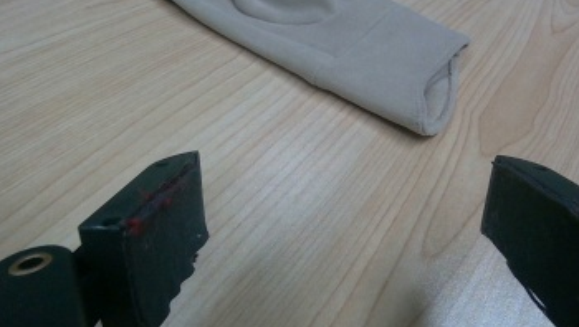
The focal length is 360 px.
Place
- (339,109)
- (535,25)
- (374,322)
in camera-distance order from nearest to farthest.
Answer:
(374,322)
(339,109)
(535,25)

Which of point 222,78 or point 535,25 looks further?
point 535,25

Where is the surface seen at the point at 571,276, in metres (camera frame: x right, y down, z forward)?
(0.053, 0.022, 0.065)

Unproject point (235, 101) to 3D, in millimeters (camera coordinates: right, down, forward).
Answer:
(-25, -29, 169)

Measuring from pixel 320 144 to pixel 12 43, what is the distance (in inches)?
6.71

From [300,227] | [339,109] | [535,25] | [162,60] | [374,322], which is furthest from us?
[535,25]

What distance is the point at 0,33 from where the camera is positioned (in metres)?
0.20

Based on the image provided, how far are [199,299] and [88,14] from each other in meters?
0.19

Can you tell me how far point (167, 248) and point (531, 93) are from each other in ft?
0.62

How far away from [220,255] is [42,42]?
0.16m

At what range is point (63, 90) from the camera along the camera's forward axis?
17.1 centimetres

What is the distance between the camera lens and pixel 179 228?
8.3 cm

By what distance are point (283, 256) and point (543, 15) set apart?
0.777ft

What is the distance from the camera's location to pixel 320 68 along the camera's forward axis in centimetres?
18.5

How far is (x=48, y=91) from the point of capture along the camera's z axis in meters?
0.17

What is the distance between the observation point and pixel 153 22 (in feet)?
0.69

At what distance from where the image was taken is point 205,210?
132 mm

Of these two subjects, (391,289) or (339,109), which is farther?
(339,109)

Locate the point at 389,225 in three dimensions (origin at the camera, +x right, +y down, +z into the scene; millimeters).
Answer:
(36, 23, 129)

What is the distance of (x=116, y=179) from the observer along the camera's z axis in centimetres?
14.0

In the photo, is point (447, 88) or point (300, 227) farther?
point (447, 88)

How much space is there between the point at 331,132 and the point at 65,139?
0.364 feet

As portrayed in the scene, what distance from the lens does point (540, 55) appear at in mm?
197
